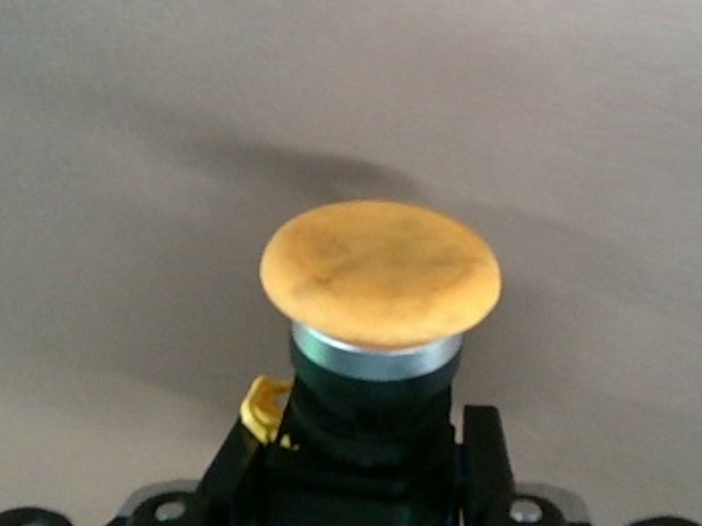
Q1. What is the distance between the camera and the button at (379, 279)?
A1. ~0.122 m

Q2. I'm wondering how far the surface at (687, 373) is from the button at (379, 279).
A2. ~0.090 m

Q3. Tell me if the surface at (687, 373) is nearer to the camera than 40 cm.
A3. yes

